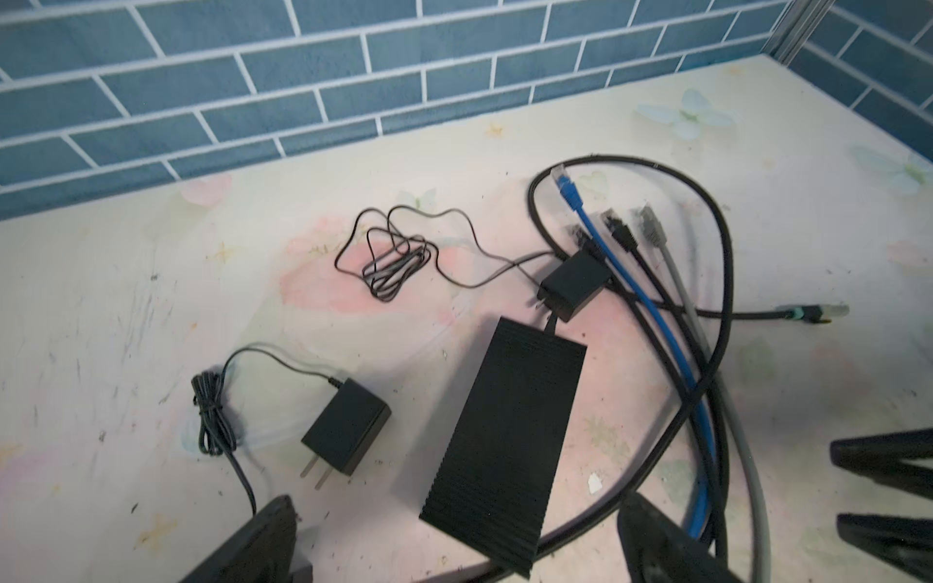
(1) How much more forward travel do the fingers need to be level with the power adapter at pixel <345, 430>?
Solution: Still 101 millimeters.
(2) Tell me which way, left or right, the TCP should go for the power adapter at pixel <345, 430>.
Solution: My answer: left.
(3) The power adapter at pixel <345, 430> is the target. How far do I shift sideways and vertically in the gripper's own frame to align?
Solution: Move 69 millimeters to the left and 69 millimeters down.
